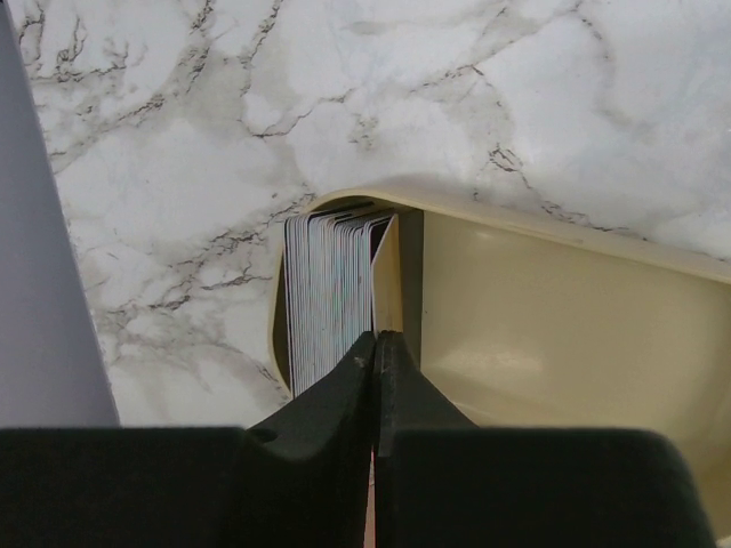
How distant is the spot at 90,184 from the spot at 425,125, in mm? roughly 193 mm
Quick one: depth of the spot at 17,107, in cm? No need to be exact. roughly 31 cm
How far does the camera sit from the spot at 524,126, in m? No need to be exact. roughly 0.19 m
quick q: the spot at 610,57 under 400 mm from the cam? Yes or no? yes
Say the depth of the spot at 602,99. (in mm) roughly 178 mm
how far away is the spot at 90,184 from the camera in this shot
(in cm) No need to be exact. roughly 28 cm
